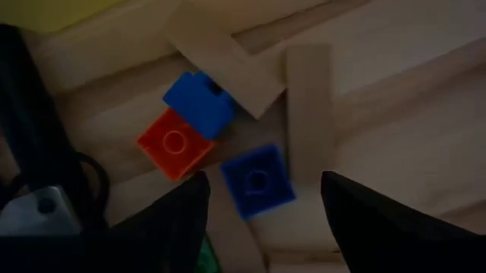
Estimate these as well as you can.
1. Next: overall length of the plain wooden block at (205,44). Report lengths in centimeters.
7.5
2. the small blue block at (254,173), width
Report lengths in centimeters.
3.3
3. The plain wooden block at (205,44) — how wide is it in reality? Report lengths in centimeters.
2.3
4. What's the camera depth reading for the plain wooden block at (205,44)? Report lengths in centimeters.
13.6
